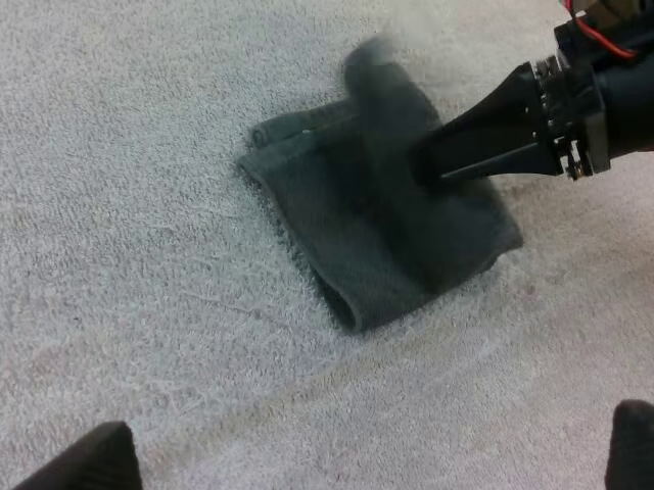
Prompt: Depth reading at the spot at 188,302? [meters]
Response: 0.301m

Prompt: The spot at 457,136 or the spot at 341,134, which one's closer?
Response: the spot at 457,136

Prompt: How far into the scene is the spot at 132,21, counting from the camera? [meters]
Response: 0.346m

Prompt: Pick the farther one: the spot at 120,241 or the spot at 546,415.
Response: the spot at 546,415

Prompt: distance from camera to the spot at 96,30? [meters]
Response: 0.334m

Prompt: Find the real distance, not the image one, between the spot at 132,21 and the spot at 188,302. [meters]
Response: 0.163m

